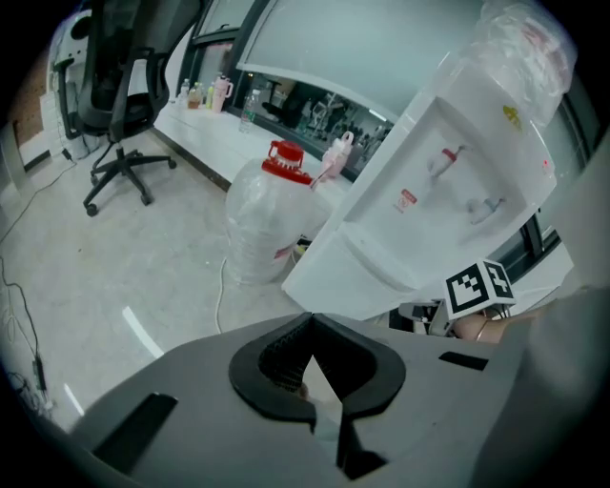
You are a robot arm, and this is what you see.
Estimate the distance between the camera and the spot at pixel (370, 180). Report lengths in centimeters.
The camera depth at the spot at pixel (370, 180) is 23.7 centimetres.
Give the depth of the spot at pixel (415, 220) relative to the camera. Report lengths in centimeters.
Judging by eye, the spot at pixel (415, 220) is 24.7 centimetres from the camera.
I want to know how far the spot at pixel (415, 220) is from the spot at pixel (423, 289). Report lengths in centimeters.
As the crow flies, the spot at pixel (415, 220) to the spot at pixel (423, 289) is 16.5 centimetres.
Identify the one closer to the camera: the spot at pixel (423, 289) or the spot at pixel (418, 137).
Weighing the spot at pixel (423, 289) against the spot at pixel (418, 137) for camera distance, the nearer is the spot at pixel (418, 137).
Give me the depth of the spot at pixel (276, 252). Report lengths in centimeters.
Judging by eye, the spot at pixel (276, 252) is 45.5 centimetres from the camera.
